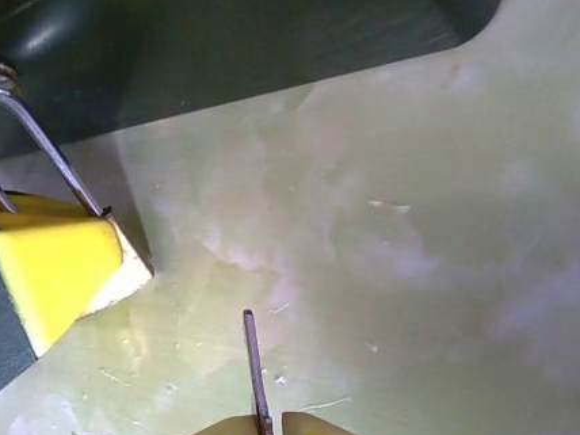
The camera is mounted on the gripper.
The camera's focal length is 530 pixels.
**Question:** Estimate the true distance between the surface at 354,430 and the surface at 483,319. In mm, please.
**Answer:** 42

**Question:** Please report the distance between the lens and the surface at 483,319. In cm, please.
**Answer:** 11.7

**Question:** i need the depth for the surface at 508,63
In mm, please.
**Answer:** 120

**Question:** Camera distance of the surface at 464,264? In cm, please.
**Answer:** 12.0

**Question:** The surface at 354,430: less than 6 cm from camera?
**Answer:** no

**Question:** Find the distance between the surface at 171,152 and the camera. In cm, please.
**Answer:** 17.6

